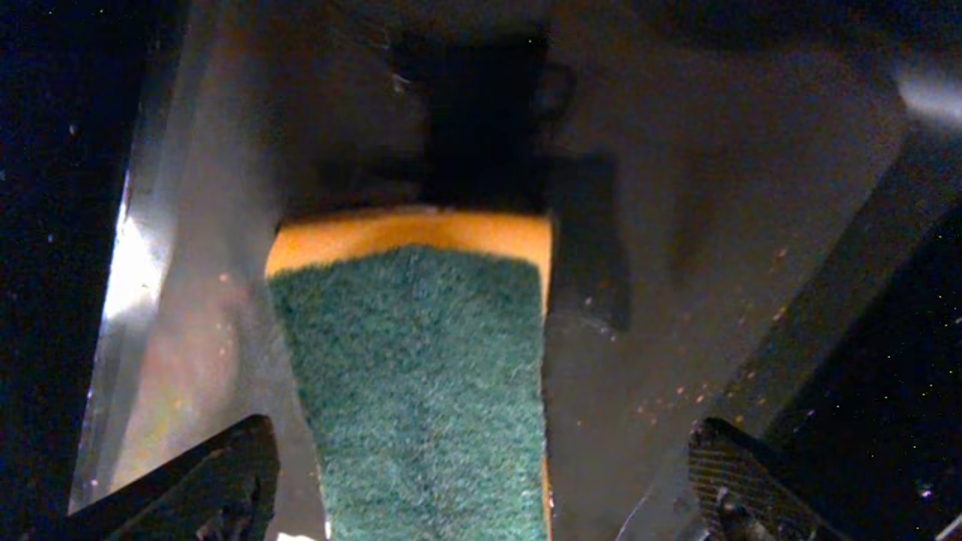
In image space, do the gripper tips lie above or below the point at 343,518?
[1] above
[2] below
[1] above
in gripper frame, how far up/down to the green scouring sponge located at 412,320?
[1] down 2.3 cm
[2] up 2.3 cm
[2] up 2.3 cm
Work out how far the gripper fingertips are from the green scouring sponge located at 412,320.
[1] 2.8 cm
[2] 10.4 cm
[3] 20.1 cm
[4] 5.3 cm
[1] 2.8 cm
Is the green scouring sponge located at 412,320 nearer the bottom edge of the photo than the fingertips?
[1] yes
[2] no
[2] no
